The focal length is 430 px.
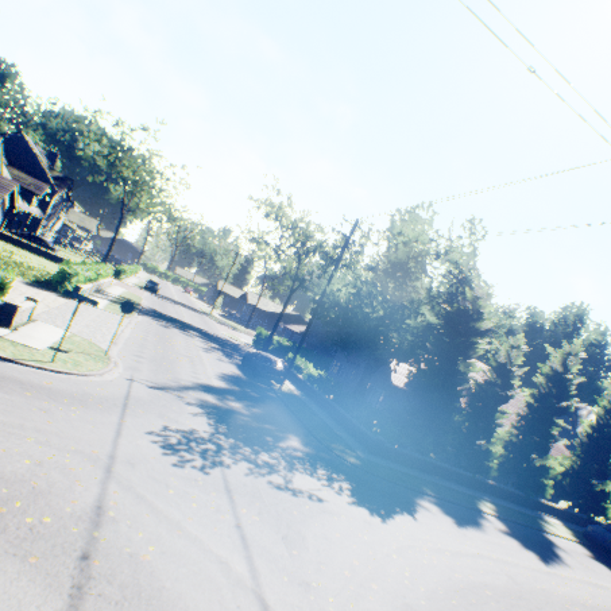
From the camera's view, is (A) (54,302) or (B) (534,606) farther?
(A) (54,302)

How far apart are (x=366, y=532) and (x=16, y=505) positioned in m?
8.00

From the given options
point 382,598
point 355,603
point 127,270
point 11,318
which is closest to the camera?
point 355,603

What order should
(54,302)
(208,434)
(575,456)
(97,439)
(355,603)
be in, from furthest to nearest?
(575,456), (54,302), (208,434), (97,439), (355,603)

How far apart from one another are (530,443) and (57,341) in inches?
1001

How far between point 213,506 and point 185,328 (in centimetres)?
3115

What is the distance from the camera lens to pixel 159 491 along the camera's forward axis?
886 centimetres

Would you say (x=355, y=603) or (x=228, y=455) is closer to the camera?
(x=355, y=603)

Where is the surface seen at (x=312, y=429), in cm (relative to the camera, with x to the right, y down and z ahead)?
(38, 601, 2020)

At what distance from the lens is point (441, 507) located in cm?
1657

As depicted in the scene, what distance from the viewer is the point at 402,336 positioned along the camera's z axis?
86.9 ft

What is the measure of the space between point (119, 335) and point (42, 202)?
40968mm

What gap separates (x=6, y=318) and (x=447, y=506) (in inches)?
711

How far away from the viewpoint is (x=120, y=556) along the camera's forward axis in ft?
21.2

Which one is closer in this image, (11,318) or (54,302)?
(11,318)

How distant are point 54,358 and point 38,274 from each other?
71.5ft

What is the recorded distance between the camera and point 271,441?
15.7 metres

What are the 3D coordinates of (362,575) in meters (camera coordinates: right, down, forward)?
(1.22, 5.80, 8.67)

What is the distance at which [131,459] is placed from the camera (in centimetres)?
981

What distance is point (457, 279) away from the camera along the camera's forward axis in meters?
27.3

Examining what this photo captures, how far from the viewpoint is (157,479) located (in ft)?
30.6

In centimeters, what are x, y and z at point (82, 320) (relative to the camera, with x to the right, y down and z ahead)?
(-1109, 90, 2285)

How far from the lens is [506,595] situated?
10616mm
